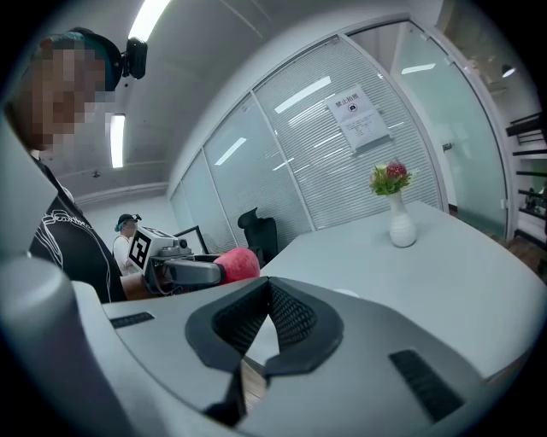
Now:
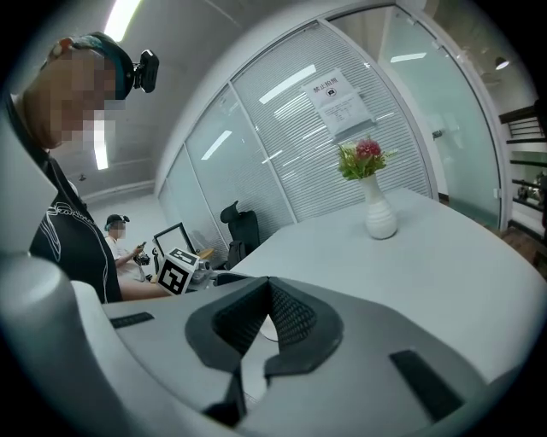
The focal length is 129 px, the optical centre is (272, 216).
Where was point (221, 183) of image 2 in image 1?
[239, 188]
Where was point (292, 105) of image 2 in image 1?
[314, 117]
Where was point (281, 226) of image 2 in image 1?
[300, 233]
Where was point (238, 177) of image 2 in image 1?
[257, 184]
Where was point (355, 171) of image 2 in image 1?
[385, 188]
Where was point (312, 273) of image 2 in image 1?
[345, 277]
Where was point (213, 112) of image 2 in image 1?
[233, 119]
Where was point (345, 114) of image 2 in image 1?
[365, 129]
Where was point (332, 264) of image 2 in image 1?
[362, 269]
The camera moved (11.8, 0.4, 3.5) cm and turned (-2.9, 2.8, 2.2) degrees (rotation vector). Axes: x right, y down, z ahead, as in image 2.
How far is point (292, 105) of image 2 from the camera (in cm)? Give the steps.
Match in image 1: (314, 117)
Lens distortion: too large to triangulate
Depth ≈ 84.9 cm
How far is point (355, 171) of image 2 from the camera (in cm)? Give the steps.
Match in image 1: (385, 188)
Lens distortion: too large to triangulate
Depth ≈ 32.2 cm
